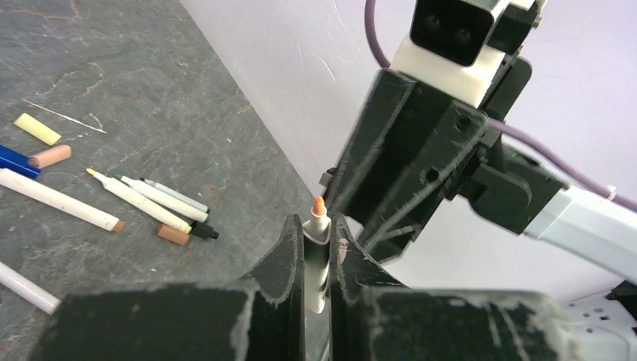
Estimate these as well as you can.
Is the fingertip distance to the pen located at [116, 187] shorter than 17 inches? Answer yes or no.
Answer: Yes
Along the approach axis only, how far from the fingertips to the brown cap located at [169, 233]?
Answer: 3.6 inches
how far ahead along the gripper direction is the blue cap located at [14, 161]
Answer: 3.6 inches
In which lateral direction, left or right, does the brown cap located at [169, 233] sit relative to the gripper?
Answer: Left
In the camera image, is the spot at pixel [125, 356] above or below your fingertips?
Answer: Below
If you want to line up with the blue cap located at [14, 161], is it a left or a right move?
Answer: Left
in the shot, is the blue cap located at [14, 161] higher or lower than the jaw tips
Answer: Higher
